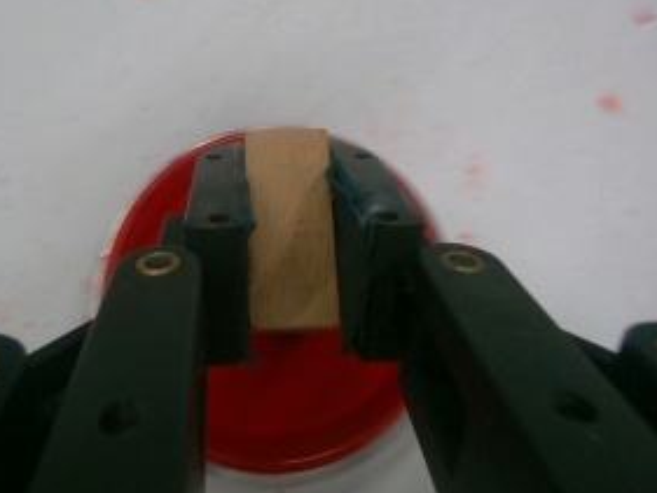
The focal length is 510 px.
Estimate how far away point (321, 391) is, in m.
0.11
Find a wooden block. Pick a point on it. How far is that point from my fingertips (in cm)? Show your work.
Where the fingertips would meet: at (279, 198), depth ~ 10.8 cm
Wooden block: at (293, 253), depth ~ 9.9 cm
Forward = object depth - fingertip depth = 9.9 - 10.8 = -0.9 cm
Right of the fingertips ~ 0.2 cm
Down from the fingertips ~ 1.1 cm
Distance = sqrt(forward**2 + right**2 + down**2) = sqrt((-0.9)**2 + 0.2**2 + 1.1**2) = 1.4 cm
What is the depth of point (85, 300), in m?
0.13
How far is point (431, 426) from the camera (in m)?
0.07
